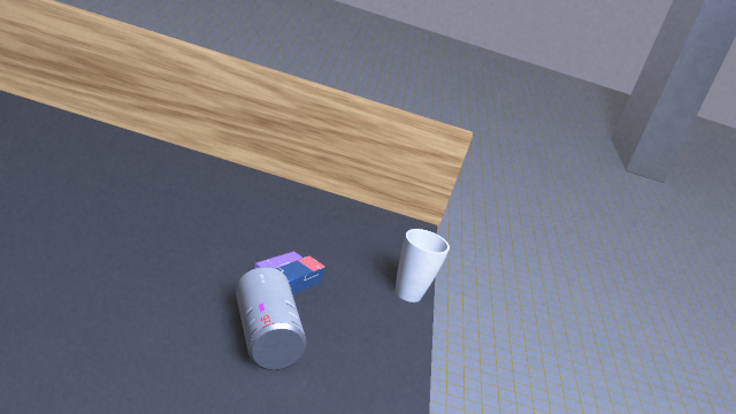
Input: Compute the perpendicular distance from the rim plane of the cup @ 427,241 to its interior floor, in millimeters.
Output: 84
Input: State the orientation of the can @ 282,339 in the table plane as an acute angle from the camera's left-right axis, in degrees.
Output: 75
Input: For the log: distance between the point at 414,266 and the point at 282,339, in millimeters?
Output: 272
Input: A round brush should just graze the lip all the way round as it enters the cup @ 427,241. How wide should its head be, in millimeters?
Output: 57
